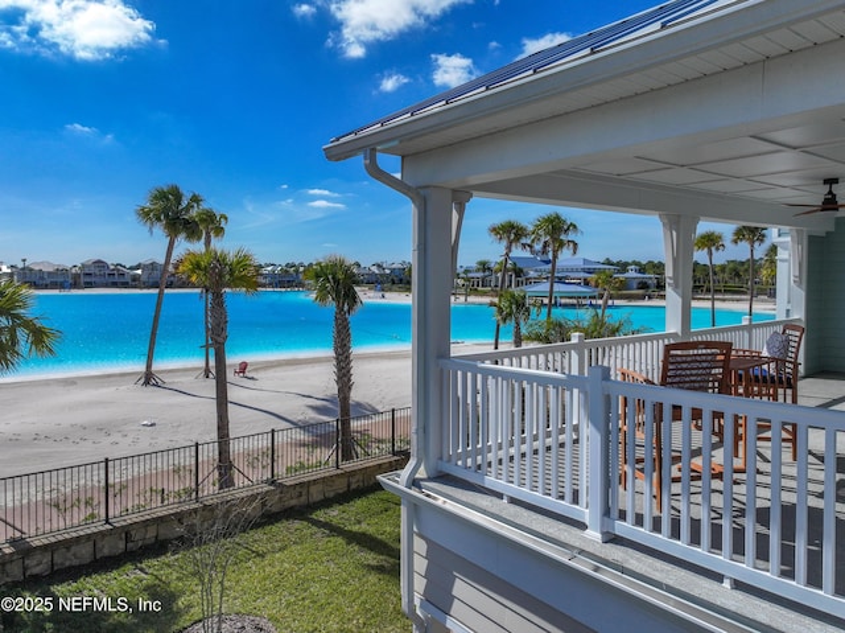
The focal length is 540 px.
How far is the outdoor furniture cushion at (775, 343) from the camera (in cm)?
562.7
